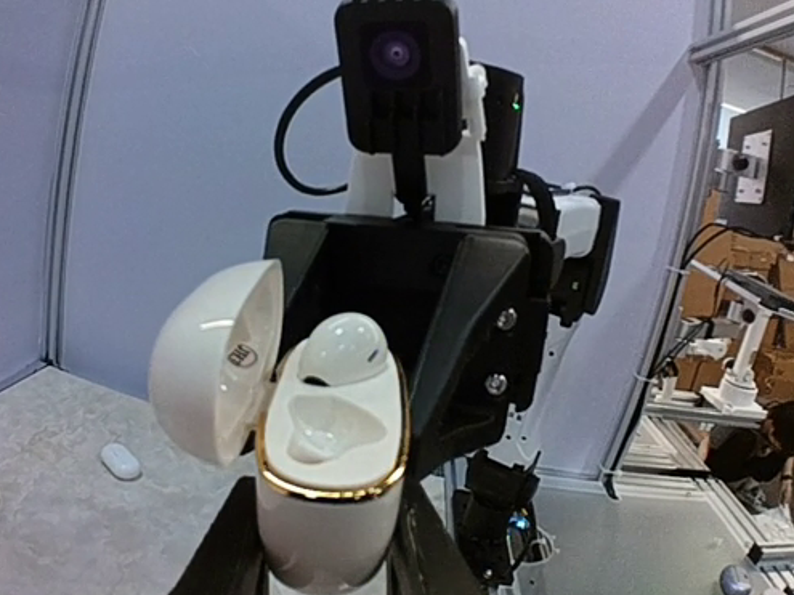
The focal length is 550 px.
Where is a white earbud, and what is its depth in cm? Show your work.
Position in the image: (345, 352)
Edge pixels: (303, 349), (387, 349)
Size in the image = 387 - 303 = 84 px
Real size ~ 1.4 cm
Distance from the camera = focal length * real size / size in the image = 550 * 1.4 / 84 = 9.2 cm
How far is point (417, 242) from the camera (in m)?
0.17
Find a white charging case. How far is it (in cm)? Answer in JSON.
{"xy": [334, 445], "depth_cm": 7.2}
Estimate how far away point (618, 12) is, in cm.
72.2
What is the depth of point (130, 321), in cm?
90.5
